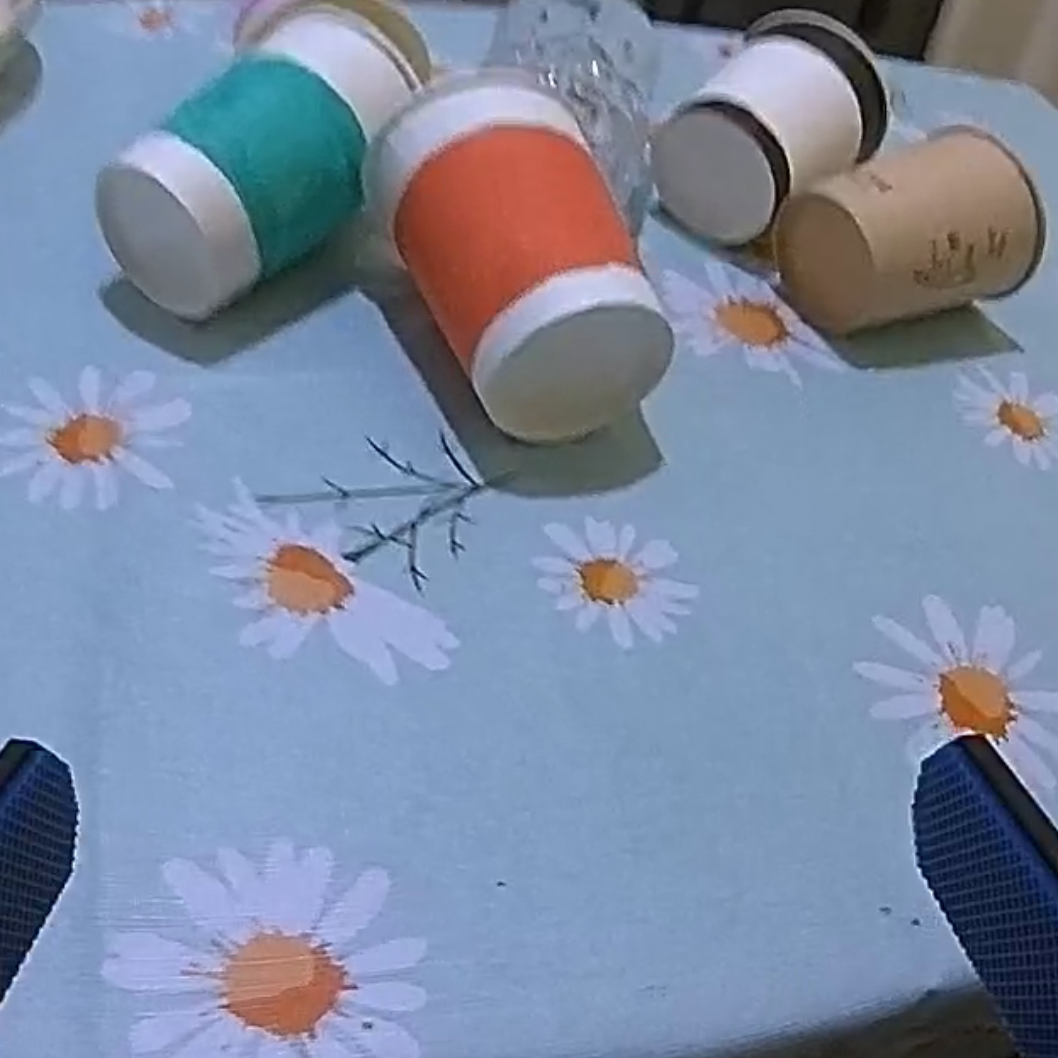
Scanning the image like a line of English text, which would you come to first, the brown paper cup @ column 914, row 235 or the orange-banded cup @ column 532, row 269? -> the orange-banded cup
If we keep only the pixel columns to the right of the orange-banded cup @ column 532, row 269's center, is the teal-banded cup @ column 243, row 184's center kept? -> no
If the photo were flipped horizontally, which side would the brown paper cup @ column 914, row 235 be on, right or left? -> left
